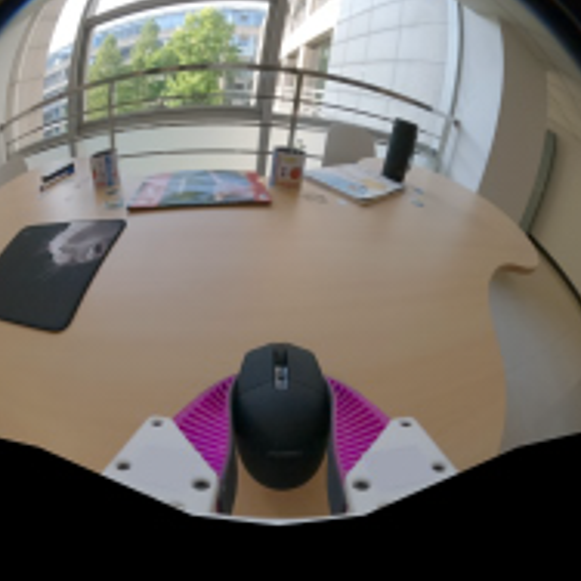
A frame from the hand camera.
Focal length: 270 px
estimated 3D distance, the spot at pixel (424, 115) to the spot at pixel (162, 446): 257 cm.
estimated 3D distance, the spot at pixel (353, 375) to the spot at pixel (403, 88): 299 cm.
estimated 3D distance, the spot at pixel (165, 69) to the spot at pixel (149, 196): 149 cm.
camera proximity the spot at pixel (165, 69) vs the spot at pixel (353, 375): The spot at pixel (353, 375).
